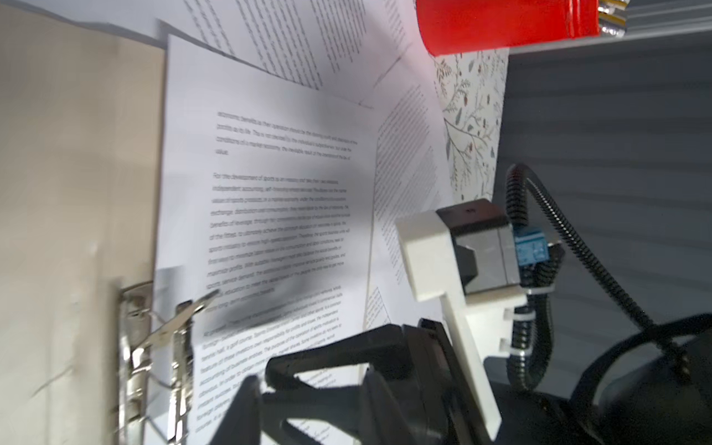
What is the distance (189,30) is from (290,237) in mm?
138

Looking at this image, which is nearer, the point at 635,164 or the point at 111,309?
the point at 111,309

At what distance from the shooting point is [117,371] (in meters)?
0.169

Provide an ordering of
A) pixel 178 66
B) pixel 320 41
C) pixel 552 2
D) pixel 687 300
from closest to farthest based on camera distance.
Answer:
pixel 178 66, pixel 320 41, pixel 552 2, pixel 687 300

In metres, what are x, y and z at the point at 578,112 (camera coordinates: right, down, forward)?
(0.404, -0.195, 0.726)

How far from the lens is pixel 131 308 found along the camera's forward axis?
6.65 inches

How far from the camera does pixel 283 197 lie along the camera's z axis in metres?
0.248

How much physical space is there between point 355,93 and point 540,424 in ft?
0.766

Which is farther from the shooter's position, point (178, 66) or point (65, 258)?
point (178, 66)

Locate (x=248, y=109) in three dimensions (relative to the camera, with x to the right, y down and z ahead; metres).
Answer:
(-0.065, -0.063, 0.212)

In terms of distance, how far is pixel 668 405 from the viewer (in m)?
0.164

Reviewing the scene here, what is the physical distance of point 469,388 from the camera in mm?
191

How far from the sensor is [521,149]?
30.39 inches

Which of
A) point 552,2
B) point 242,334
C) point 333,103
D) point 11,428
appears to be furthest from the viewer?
point 552,2

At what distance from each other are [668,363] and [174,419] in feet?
0.742

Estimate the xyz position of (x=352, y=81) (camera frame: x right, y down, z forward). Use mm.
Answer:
(-4, -109, 299)

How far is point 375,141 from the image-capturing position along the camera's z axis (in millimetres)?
342

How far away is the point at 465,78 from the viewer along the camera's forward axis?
0.534 m

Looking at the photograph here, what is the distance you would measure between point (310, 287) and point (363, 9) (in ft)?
0.707

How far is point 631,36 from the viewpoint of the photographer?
27.00 inches

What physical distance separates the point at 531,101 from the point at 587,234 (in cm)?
25.4

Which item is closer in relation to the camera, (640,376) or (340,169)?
(640,376)

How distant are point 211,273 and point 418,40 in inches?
12.50
